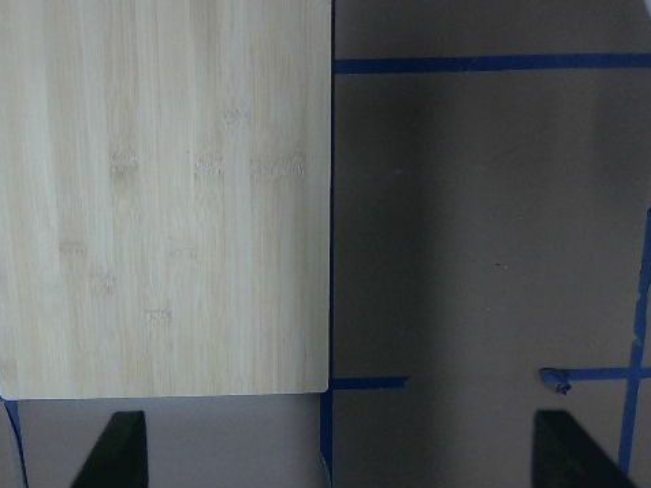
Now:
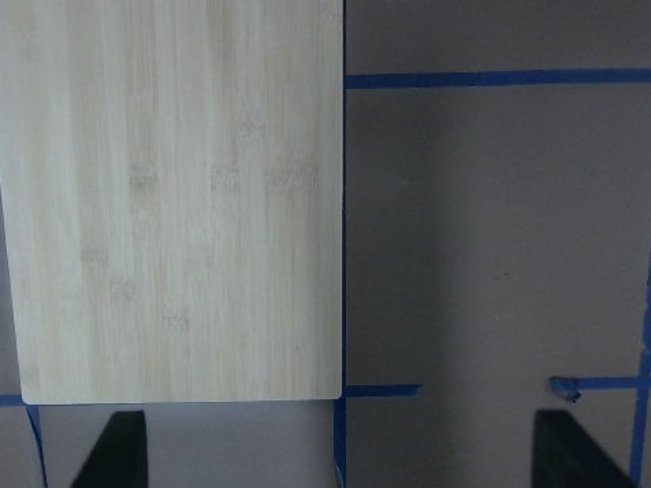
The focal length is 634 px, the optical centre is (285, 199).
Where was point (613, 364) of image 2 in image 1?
[604, 355]
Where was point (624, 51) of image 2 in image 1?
[620, 36]
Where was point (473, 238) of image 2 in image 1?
[464, 228]
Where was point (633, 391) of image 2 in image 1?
[624, 382]
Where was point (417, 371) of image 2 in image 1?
[407, 363]
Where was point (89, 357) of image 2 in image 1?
[70, 351]
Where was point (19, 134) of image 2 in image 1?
out of view
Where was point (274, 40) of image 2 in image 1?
[259, 23]
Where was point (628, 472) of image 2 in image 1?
[618, 463]
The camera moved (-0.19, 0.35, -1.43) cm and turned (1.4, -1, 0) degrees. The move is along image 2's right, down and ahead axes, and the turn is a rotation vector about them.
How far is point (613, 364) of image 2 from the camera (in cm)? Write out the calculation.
Match in image 1: (604, 355)
Lens distortion: small
With the camera's turn undone = (604, 355) rotated by (-1.4, 1, 0) degrees = (620, 373)
Parallax in y = 373 - 364 = 9 px, too small to triangulate
Depth by eye: about 49.5 cm
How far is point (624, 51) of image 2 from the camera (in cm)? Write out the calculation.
Match in image 1: (620, 36)
Lens distortion: small
With the camera's turn undone = (620, 36) rotated by (-1.4, 1, 0) degrees = (632, 51)
Parallax in x = 632 - 624 = 8 px, too small to triangulate
Depth by eye: about 44.6 cm
